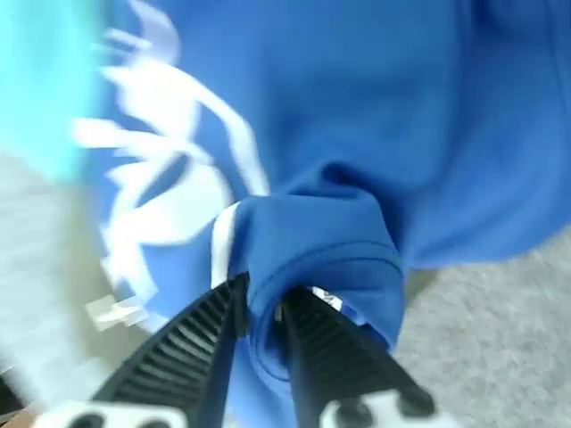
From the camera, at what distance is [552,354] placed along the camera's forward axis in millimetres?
198

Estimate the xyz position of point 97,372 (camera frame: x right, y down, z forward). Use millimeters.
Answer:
(-143, 121, 311)

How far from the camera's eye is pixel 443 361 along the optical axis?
218 millimetres

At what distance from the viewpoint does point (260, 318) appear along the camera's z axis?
0.118 m

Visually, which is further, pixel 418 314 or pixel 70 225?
pixel 70 225

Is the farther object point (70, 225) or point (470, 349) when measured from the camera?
point (70, 225)

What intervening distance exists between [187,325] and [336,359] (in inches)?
1.50

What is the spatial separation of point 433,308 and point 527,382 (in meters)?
0.060

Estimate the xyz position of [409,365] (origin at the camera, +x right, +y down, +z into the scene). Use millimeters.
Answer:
(70, 84, 226)

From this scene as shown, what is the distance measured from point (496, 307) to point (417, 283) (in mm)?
39

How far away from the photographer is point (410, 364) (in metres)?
0.226

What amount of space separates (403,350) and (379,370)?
0.151 metres

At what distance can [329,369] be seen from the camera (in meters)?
0.089

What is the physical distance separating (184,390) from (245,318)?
37 millimetres

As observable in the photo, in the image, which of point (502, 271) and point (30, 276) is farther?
point (30, 276)

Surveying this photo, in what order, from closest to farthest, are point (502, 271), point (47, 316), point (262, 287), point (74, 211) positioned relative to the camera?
point (262, 287) → point (502, 271) → point (74, 211) → point (47, 316)

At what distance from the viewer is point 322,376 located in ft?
0.286

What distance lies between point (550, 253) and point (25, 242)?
32.5 cm

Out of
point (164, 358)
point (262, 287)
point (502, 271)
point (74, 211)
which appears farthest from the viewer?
point (74, 211)

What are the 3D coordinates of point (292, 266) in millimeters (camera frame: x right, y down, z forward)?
(3, 15, 119)

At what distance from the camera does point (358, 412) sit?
0.074 m

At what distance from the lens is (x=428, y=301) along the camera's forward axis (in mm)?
211

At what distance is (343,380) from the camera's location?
8.5cm
